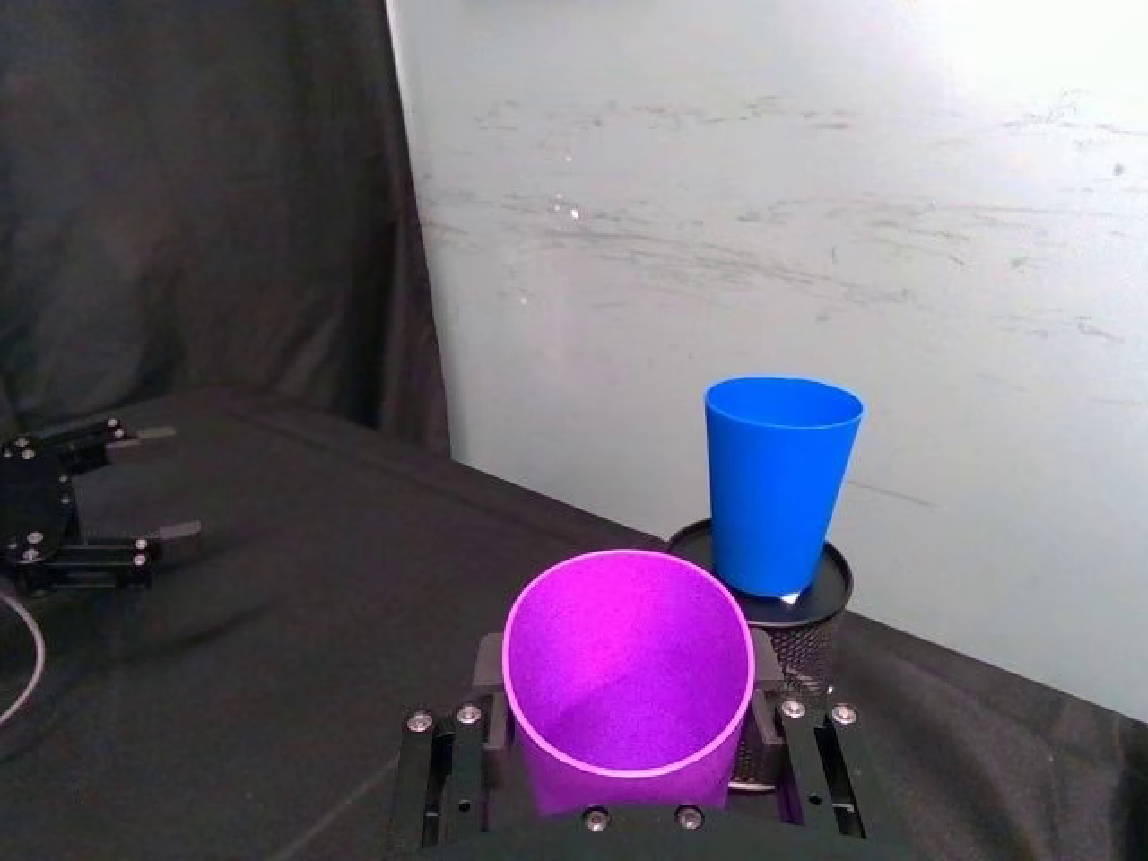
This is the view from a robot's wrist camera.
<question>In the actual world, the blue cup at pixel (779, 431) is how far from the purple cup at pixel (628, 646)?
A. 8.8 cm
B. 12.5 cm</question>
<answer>B</answer>
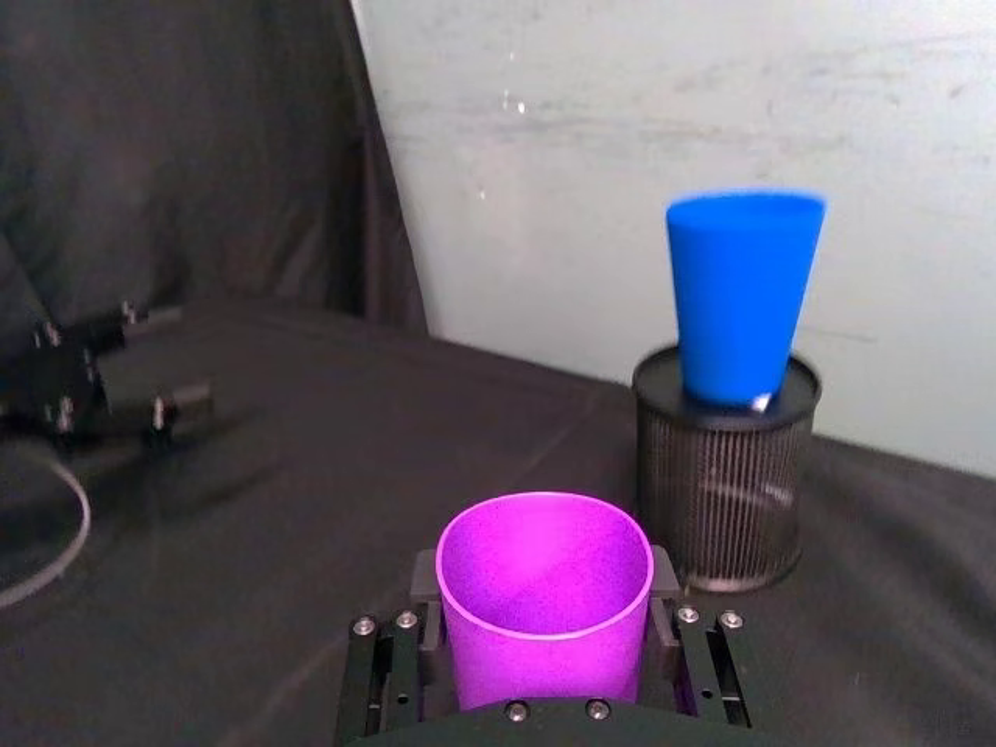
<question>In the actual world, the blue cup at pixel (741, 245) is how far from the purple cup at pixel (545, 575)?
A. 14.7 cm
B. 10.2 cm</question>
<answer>A</answer>
